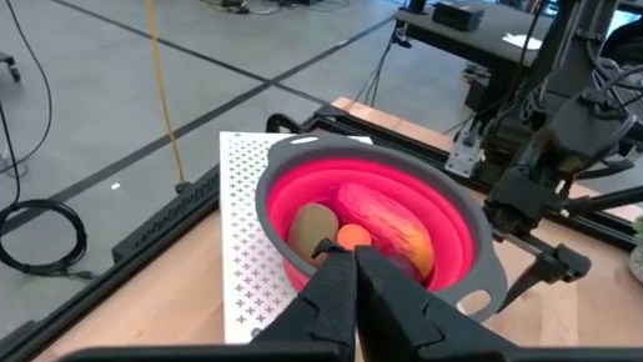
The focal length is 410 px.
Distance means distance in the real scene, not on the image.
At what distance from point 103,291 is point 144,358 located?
50.1 cm

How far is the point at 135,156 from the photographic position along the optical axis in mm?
2060

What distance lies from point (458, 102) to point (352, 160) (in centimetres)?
308.2

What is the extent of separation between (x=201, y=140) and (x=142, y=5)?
2.51 m

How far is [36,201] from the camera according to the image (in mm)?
1347

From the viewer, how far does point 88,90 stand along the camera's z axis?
2.51 m

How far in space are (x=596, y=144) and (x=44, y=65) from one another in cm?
319.8

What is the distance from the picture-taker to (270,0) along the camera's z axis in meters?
4.78

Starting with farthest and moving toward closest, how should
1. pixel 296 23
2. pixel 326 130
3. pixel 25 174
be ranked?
pixel 296 23 → pixel 25 174 → pixel 326 130

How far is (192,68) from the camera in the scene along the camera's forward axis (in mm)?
3014

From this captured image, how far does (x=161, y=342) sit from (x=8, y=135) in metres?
1.99

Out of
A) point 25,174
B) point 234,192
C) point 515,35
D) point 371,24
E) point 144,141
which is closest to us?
point 234,192

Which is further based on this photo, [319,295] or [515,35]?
[515,35]

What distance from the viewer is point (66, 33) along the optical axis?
3142mm

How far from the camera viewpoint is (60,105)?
7.592 feet

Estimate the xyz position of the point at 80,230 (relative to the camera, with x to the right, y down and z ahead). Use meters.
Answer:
(-0.869, 0.178, 1.423)

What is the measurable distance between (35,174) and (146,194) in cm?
52.9

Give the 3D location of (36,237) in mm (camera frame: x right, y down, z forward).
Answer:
(-1102, 220, 1519)

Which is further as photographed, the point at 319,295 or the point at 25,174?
the point at 25,174

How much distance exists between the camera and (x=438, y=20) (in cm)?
119.3

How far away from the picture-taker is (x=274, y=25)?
13.344 ft

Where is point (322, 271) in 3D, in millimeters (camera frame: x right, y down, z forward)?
(0, 20, 88)

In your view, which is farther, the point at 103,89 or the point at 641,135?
the point at 103,89
